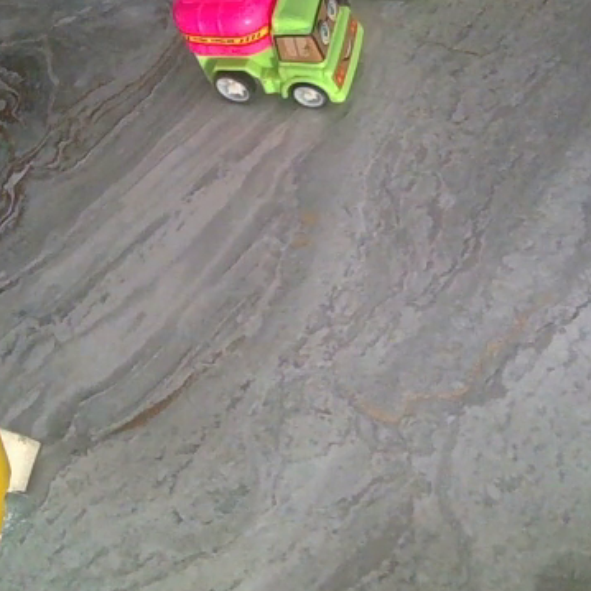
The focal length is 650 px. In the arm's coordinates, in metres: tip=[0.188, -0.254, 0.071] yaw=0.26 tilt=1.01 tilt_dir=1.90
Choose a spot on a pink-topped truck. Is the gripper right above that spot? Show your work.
Pink-topped truck: pixel (269, 37)
Where the gripper would land: (352, 508)
Gap right in the picture ≈ -0.018 m
Gap up in the picture ≈ 0.116 m
Picture right, in the arm's axes = (cos(yaw), sin(yaw)) = (cos(0.26), sin(0.26)) = (0.966, 0.257)
Picture up, in the arm's axes = (-sin(yaw), cos(yaw)) = (-0.257, 0.966)
Move = gap right * picture right + gap up * picture up = -0.018 * (0.966, 0.257) + 0.116 * (-0.257, 0.966) = (-0.047, 0.107) m
Goal = tip + move = (0.188, -0.254) + (-0.047, 0.107) = (0.141, -0.147) m
Distance to move = sqrt((-0.047)^2 + 0.107^2) = 0.117 m
Lined up (within 0.02 m)? 0.117 >= 0.02, so no
